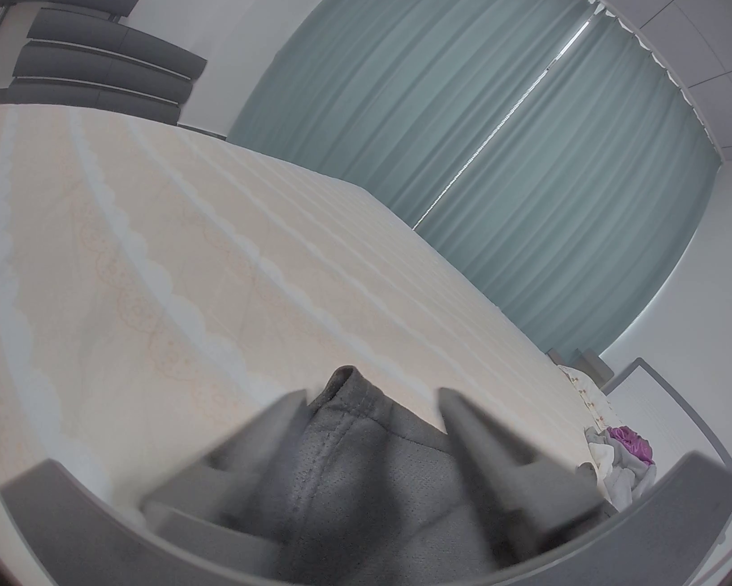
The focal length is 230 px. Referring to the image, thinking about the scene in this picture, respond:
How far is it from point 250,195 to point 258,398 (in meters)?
0.228

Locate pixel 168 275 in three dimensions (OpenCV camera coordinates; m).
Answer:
(-0.108, -0.008, 0.104)

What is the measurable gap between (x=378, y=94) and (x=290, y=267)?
1569 mm

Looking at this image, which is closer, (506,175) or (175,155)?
(175,155)

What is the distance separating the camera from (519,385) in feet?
1.139

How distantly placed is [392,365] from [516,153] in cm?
149.3

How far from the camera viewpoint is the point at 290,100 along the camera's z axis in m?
1.297

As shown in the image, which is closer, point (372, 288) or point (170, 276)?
point (170, 276)

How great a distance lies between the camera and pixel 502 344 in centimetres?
49.5

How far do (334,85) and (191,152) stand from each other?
155.9 centimetres

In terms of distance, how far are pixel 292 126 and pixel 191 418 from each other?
1834 millimetres

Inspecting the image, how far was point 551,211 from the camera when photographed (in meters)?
1.104

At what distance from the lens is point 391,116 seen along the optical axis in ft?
3.921

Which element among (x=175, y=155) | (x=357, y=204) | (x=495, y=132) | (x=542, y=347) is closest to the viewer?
(x=175, y=155)

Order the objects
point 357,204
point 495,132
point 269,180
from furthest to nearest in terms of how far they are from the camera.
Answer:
point 495,132 → point 357,204 → point 269,180

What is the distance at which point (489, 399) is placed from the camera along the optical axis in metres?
0.235

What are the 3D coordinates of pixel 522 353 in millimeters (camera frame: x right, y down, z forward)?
(457, 185, 588)

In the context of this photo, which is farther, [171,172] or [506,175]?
[506,175]

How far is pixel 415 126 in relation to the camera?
1.177 meters

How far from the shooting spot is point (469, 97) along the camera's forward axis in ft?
3.333

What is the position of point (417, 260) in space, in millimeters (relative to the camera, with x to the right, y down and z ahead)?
(121, -76, 537)

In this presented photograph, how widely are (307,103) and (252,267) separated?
1.742 meters

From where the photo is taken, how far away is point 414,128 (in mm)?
1184
